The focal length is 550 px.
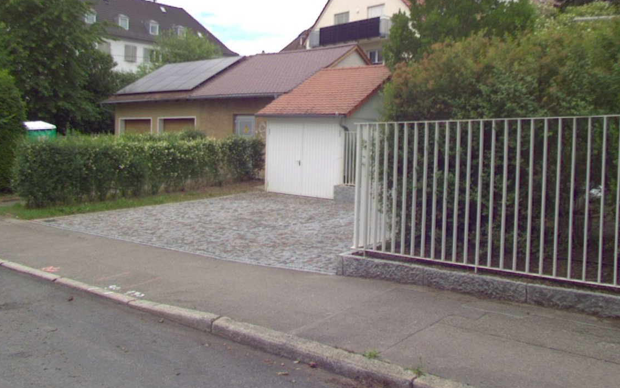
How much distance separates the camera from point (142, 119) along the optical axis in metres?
24.5

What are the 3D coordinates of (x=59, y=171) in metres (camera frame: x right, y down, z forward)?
(-6.00, -0.53, 13.00)

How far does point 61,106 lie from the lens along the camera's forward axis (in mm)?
26860

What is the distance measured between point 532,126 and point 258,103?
14.9 meters

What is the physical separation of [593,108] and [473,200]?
1.36 metres

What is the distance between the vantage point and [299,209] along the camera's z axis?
13.0 metres

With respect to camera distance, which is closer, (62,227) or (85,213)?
(62,227)

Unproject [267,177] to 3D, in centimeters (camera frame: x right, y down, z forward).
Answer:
(-147, -57, 1888)

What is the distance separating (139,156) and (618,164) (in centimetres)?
1214

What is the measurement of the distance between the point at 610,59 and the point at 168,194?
12.3 meters

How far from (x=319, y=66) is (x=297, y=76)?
0.93m

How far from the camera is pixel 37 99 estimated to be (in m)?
27.3

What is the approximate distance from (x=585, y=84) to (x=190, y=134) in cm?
1627

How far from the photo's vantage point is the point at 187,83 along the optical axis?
22.3 m

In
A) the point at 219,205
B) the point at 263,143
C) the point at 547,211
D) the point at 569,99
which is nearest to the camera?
the point at 569,99

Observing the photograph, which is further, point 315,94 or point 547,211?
point 315,94

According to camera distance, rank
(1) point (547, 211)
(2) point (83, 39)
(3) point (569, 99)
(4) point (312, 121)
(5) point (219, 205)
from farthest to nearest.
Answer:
(2) point (83, 39)
(4) point (312, 121)
(5) point (219, 205)
(1) point (547, 211)
(3) point (569, 99)

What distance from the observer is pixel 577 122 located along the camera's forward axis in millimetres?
5291

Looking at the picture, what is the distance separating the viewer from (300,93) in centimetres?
1735

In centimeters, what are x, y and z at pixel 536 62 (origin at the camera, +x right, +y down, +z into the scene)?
(220, -124, 533)

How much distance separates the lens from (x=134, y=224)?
422 inches

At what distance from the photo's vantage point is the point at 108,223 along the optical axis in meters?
10.7

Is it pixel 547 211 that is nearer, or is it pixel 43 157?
pixel 547 211
